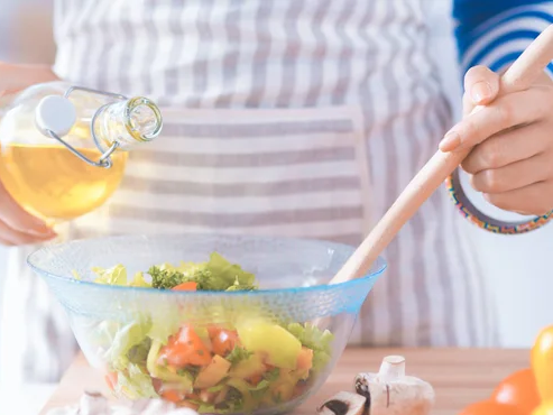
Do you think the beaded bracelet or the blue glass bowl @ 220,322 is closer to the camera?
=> The blue glass bowl
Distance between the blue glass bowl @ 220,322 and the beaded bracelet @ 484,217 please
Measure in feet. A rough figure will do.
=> ~1 ft
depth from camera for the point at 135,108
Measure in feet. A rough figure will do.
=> ~3 ft
